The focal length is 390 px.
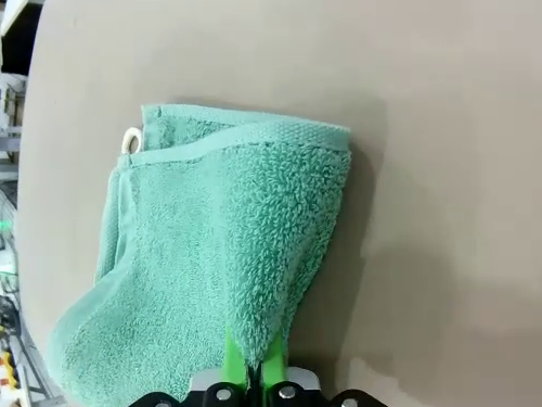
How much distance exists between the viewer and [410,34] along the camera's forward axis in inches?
4.86

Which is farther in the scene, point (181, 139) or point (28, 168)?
point (28, 168)

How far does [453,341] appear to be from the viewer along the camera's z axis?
11.5 cm

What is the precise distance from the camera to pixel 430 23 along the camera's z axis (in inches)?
4.63

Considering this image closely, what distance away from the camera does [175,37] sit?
22.7 cm

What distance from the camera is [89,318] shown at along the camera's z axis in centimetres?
19.4

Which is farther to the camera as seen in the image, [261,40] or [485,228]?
[261,40]

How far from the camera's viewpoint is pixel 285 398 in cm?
9.6

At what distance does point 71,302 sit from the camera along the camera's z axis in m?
0.381

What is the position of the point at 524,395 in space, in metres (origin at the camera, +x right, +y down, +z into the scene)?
(0.081, 0.059, 0.095)

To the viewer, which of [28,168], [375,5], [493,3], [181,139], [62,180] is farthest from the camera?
[28,168]

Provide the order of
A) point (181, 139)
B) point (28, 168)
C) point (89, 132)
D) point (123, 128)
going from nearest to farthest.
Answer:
1. point (181, 139)
2. point (123, 128)
3. point (89, 132)
4. point (28, 168)

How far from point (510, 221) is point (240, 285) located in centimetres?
8.8

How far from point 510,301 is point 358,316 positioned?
0.190ft

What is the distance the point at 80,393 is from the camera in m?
0.181

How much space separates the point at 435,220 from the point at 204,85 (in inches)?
5.55

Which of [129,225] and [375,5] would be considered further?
[129,225]

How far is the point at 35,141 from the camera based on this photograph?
0.494 m

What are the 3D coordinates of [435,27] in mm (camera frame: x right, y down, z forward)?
(56, -60, 117)

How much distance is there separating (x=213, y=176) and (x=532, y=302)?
0.126 m

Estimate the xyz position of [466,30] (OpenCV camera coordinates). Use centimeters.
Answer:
(6.4, -5.7, 10.9)

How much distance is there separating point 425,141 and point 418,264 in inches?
1.61

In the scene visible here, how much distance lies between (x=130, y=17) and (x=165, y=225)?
18.8 centimetres
